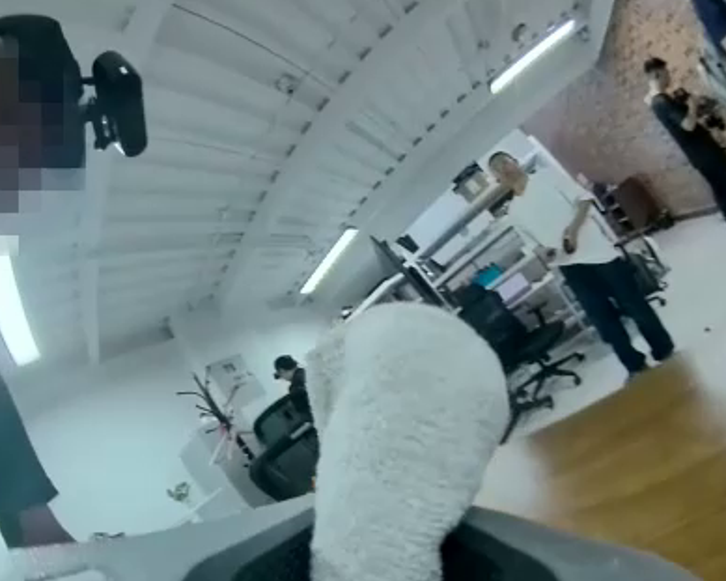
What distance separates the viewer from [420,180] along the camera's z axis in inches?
150.42

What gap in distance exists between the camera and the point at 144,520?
4.778ft

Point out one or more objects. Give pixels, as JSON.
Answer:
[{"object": "cloth", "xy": [387, 492]}]

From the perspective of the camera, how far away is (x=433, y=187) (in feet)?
12.546

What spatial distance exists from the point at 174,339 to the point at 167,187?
1.740 meters

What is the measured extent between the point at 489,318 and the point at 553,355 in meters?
0.849

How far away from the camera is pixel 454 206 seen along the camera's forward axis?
16.571ft

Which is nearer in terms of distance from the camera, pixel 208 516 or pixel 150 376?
pixel 208 516

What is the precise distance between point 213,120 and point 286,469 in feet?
6.869

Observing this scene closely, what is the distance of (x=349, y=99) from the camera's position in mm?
2097

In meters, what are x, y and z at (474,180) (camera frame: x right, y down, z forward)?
(1.220, -1.266, 3.026)

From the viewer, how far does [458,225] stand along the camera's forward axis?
10.709 ft

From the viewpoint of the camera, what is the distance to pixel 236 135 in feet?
6.273

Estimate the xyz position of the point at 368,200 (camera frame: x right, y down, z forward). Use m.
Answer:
(0.068, -1.196, 3.788)

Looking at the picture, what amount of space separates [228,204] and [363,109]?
4.716 feet

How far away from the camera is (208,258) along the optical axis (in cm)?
273.9

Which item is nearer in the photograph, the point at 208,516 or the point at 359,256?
the point at 208,516

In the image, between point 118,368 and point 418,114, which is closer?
point 118,368
